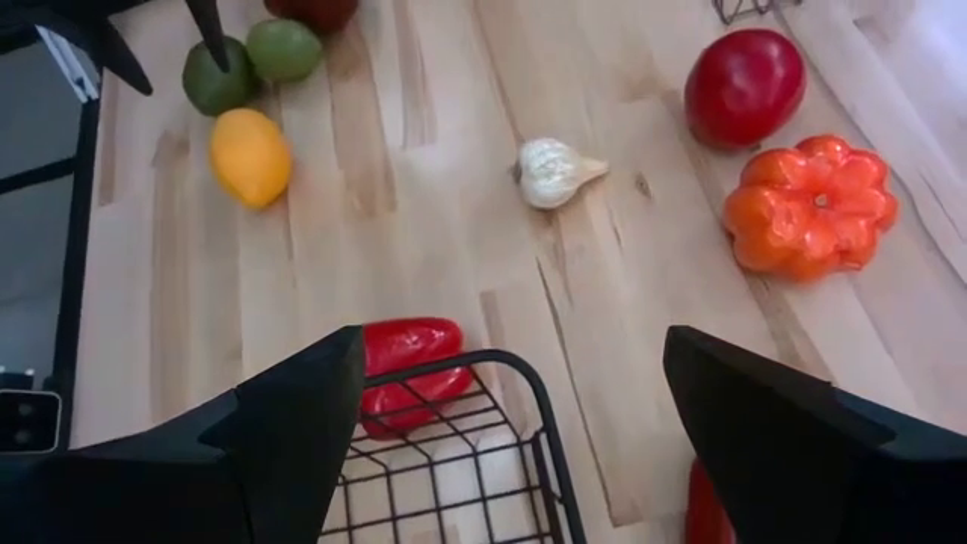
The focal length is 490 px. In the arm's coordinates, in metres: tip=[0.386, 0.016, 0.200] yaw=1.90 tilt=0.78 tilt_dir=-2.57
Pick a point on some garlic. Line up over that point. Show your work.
Garlic: pixel (555, 171)
Where the gripper would land: (576, 426)
Offset right in the picture ≈ 0.000 m
Offset up in the picture ≈ 0.150 m
Picture right, in the arm's axes = (cos(yaw), sin(yaw)) = (cos(1.90), sin(1.90)) = (-0.323, 0.946)
Picture up, in the arm's axes = (-sin(yaw), cos(yaw)) = (-0.946, -0.323)
Move = offset right * picture right + offset up * picture up = 0.000 * (-0.323, 0.946) + 0.150 * (-0.946, -0.323) = (-0.142, -0.048) m
New position = tip + move = (0.386, 0.016) + (-0.142, -0.048) = (0.244, -0.032) m
Distance to move = sqrt((-0.142)^2 + (-0.048)^2) = 0.150 m
Lined up to begin with (within 0.02 m)? 0.150 >= 0.02, so no
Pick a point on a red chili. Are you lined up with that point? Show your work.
Red chili: pixel (408, 342)
Where the gripper would land: (576, 426)
Offset right in the picture ≈ -0.086 m
Offset up in the picture ≈ 0.042 m
Picture right, in the arm's axes = (cos(yaw), sin(yaw)) = (cos(1.90), sin(1.90)) = (-0.323, 0.946)
Picture up, in the arm's axes = (-sin(yaw), cos(yaw)) = (-0.946, -0.323)
Move = offset right * picture right + offset up * picture up = -0.086 * (-0.323, 0.946) + 0.042 * (-0.946, -0.323) = (-0.012, -0.095) m
New position = tip + move = (0.386, 0.016) + (-0.012, -0.095) = (0.374, -0.079) m
Distance to move = sqrt((-0.012)^2 + (-0.095)^2) = 0.096 m
Lined up (within 0.02 m)? 0.096 >= 0.02, so no
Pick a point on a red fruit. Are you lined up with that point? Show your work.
Red fruit: pixel (747, 77)
Where the gripper would land: (576, 426)
Offset right in the picture ≈ 0.116 m
Offset up in the picture ≈ 0.190 m
Picture right, in the arm's axes = (cos(yaw), sin(yaw)) = (cos(1.90), sin(1.90)) = (-0.323, 0.946)
Picture up, in the arm's axes = (-sin(yaw), cos(yaw)) = (-0.946, -0.323)
Move = offset right * picture right + offset up * picture up = 0.116 * (-0.323, 0.946) + 0.190 * (-0.946, -0.323) = (-0.217, 0.048) m
New position = tip + move = (0.386, 0.016) + (-0.217, 0.048) = (0.169, 0.064) m
Distance to move = sqrt((-0.217)^2 + 0.048^2) = 0.222 m
Lined up (within 0.02 m)? 0.222 >= 0.02, so no
